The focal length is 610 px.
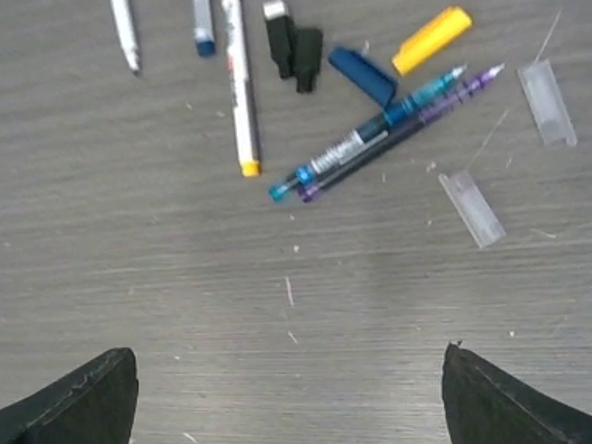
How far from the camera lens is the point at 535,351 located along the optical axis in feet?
1.004

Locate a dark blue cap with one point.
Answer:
(360,72)

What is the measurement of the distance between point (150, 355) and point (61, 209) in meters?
0.113

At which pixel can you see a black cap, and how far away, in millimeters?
[301, 55], 336 millimeters

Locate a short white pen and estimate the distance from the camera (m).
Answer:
[119, 24], 0.379 m

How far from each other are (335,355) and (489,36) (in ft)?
0.608

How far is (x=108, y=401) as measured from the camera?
4.92 inches

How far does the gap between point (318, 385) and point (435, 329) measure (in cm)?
7.4

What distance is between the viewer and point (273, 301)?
35.2cm

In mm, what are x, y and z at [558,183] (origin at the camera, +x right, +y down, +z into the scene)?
(130, -19, 305)

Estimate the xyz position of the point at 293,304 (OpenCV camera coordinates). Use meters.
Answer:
(-0.001, 0.048, 0.348)

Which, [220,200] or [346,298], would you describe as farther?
[220,200]

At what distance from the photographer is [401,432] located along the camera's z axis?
32.7 cm

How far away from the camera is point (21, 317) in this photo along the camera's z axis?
0.411m

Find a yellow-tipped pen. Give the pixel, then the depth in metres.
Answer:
[237, 58], 0.353 metres

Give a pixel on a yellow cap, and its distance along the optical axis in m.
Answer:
(430, 39), 0.318 m

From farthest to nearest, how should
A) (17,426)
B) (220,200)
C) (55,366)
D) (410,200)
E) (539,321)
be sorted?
(55,366), (220,200), (410,200), (539,321), (17,426)

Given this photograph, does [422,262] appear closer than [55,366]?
Yes

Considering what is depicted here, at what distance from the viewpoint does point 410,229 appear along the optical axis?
32.8 centimetres

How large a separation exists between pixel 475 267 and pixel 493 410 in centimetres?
21.8

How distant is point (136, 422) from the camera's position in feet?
1.250

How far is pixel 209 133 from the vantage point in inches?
14.43
